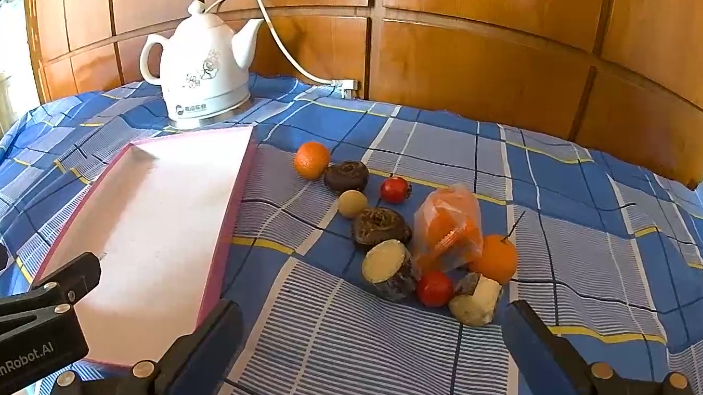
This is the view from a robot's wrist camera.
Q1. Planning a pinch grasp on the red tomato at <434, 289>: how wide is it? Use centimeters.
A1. 2.6

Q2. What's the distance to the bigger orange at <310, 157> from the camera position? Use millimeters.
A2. 320

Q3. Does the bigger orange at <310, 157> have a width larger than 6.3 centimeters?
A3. No

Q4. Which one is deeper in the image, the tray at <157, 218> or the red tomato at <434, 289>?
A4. tray

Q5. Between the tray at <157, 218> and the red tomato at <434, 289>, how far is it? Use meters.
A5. 0.265

